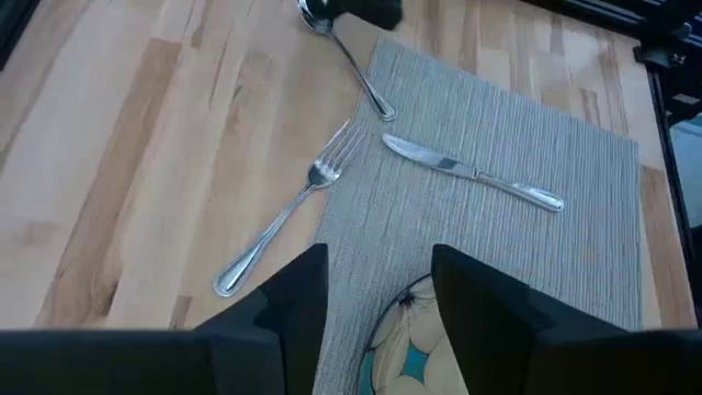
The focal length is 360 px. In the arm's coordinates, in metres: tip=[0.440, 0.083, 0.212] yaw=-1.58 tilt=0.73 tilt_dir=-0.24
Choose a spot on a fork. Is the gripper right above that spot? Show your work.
Fork: at (287, 209)
Going straight down, the gripper lands at: (316, 306)
Gap right in the image ~ -0.030 m
Gap up in the image ~ 0.086 m
Image right, in the arm's axes = (cos(yaw), sin(yaw)) = (cos(-1.58), sin(-1.58)) = (-0.009, -1.000)
Image up, in the arm's axes = (-sin(yaw), cos(yaw)) = (1.000, -0.009)
Move = gap right * image right + gap up * image up = -0.030 * (-0.009, -1.000) + 0.086 * (1.000, -0.009) = (0.086, 0.029) m
Target = tip + move = (0.440, 0.083) + (0.086, 0.029) = (0.526, 0.112) m
Length of the move = sqrt(0.086**2 + 0.029**2) = 0.091 m
Lined up (within 0.02 m)? 0.091 >= 0.02, so no
